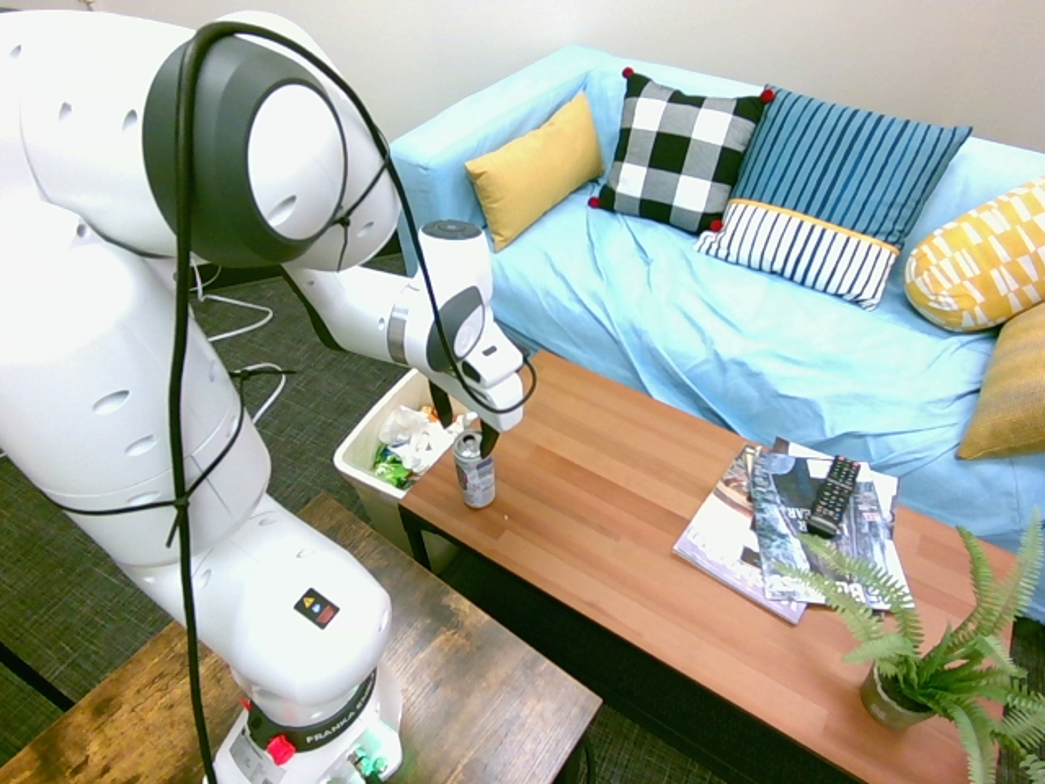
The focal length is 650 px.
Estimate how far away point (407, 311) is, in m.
0.675
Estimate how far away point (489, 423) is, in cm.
87.1
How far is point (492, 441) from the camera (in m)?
0.916
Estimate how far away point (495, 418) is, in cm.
83.5
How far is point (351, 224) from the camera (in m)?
0.462
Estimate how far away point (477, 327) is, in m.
0.723
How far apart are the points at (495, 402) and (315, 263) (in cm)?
34.6
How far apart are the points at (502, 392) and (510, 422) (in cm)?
4.9
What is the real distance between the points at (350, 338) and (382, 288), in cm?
6.6
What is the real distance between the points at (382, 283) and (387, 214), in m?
0.221
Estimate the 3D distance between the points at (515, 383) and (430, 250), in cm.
20.0
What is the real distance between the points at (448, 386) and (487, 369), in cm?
12.3
